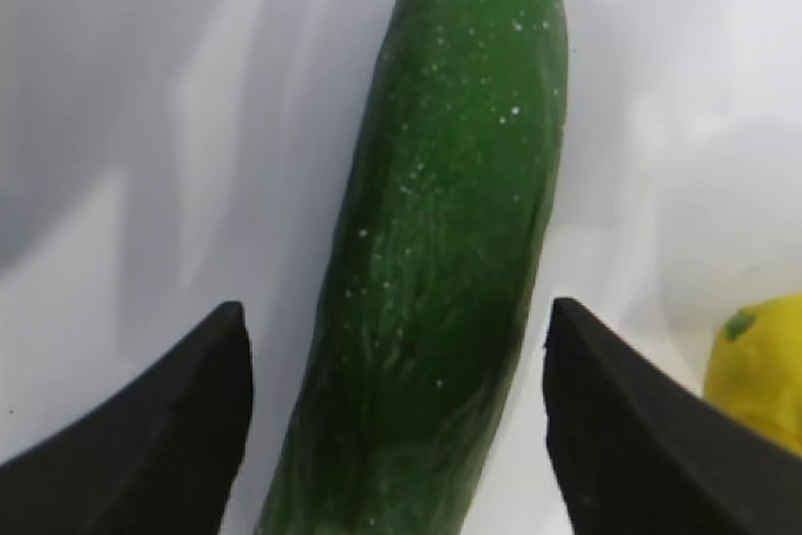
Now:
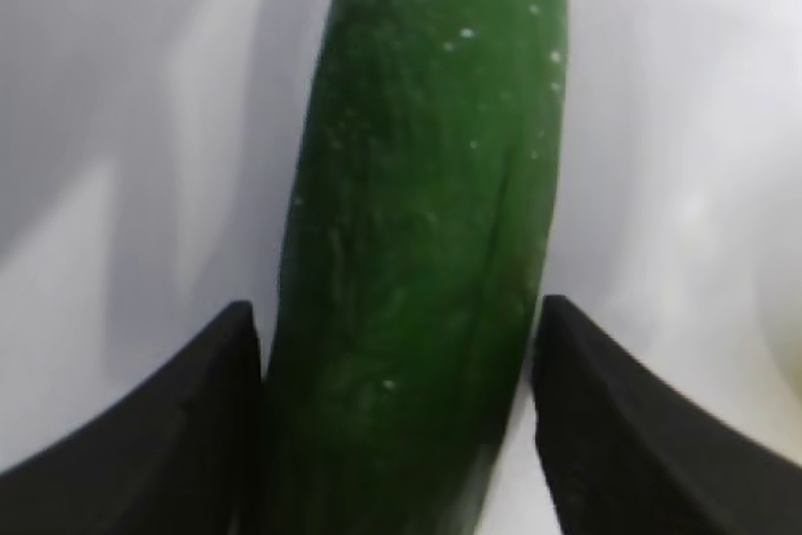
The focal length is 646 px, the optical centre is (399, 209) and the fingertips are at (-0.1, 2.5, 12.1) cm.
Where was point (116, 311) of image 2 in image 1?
[125, 300]
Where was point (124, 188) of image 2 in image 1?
[133, 193]
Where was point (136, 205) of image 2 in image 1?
[143, 209]
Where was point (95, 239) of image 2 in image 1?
[106, 238]
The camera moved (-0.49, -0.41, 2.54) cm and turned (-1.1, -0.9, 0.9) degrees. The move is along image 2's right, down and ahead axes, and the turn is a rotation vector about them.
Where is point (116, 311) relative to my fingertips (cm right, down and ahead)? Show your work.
Match in image 1: (125, 300)
Lens distortion: small
Corrected for the turn = (125, 300) rotated by (1.1, 0.9, -0.9) degrees = (139, 291)
Shift in x = 139 - 116 = 23 px
Pixels from centre = 139 - 399 = -260 px
Depth = (focal length * move right - pixels from centre * move ahead) / shift = (646 * (-0.49) - (-260) * 2.54) / 23 = (-316.54 - (-660.4)) / 23 = 343.86 / 23 = 15.0 cm
Right of the camera = (x - centre x) * depth / focal length = (116 - 399) * 15.0 / 646 = -6.6 cm
Down from the camera = (y - centre y) * depth / focal length = (311 - 209) * 15.0 / 646 = 2.4 cm
From the fingertips = (right, down, depth) - fingertips = (-6.6, 2.4, 15.0) - (-0.1, 2.5, 12.1) = (-6.5, -0.1, 2.9) cm
Between the fingers? no
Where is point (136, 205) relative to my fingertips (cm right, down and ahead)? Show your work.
Match in image 1: (143, 209)
Lens distortion: small
Corrected for the turn = (143, 209) rotated by (1.1, 0.9, -0.9) degrees = (155, 201)
Shift in x = 155 - 136 = 19 px
Pixels from centre = 155 - 399 = -244 px
Depth = (focal length * move right - pixels from centre * move ahead) / shift = (646 * (-0.49) - (-244) * 2.54) / 19 = (-316.54 - (-619.76)) / 19 = 303.22 / 19 = 16.0 cm
Right of the camera = (x - centre x) * depth / focal length = (136 - 399) * 16.0 / 646 = -6.5 cm
Down from the camera = (y - centre y) * depth / focal length = (205 - 209) * 16.0 / 646 = -0.1 cm
From the fingertips = (right, down, depth) - fingertips = (-6.5, -0.1, 16.0) - (-0.1, 2.5, 12.1) = (-6.4, -2.6, 3.9) cm
Between the fingers? no
